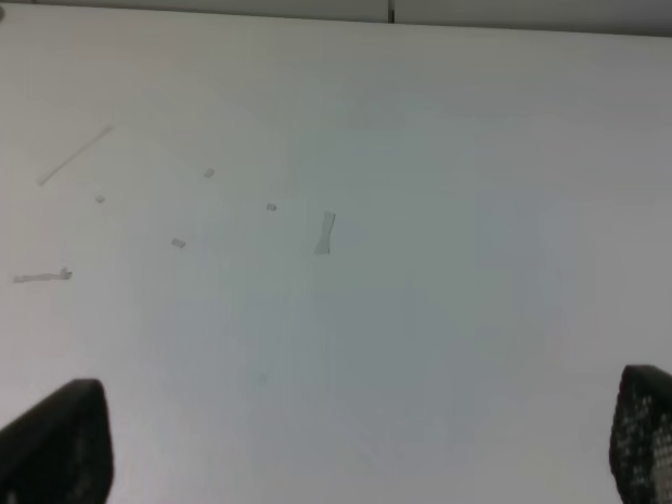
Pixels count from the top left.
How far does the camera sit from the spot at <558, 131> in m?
Roughly 0.533 m from the viewpoint.

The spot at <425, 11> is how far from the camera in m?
The spot at <425, 11> sits about 0.624 m away.

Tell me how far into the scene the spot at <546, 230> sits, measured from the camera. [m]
Maybe 0.468 m.

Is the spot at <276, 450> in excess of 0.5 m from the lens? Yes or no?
No.

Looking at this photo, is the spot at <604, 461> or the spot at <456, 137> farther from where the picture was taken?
the spot at <456, 137>

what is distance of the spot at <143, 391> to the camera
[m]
Estimated at 0.397 m.

